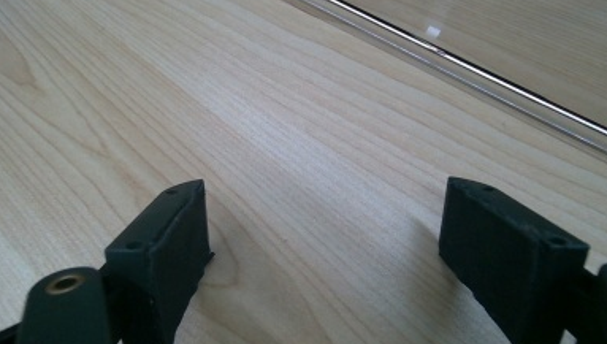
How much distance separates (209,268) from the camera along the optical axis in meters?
0.102

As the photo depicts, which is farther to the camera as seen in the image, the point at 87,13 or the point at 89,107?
the point at 87,13

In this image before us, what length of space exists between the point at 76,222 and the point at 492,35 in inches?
7.18

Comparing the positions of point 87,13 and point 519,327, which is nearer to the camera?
point 519,327

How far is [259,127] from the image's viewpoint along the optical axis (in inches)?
5.06

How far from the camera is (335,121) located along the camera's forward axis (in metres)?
0.131

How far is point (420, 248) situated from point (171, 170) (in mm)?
86

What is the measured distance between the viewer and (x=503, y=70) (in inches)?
5.74

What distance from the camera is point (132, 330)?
0.205ft

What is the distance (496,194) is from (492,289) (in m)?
0.021

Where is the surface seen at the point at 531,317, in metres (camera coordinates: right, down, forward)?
(0.042, 0.027, 0.065)

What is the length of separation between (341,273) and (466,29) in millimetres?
127

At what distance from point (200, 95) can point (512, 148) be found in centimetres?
11.9

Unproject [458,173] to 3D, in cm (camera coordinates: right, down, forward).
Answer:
(5.4, 0.1, 12.0)

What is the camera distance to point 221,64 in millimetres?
145

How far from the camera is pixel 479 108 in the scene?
13.5 centimetres

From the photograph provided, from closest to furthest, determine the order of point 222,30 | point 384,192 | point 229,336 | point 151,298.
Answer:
point 151,298 < point 229,336 < point 384,192 < point 222,30

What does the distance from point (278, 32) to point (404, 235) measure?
0.344 feet

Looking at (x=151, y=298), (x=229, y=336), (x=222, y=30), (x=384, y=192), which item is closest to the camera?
(x=151, y=298)

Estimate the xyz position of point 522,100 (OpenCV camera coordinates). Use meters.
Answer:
(0.086, -0.028, 0.138)

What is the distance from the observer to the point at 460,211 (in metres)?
0.083

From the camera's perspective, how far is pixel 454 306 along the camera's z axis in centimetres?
9.8

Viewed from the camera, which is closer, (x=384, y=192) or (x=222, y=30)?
(x=384, y=192)
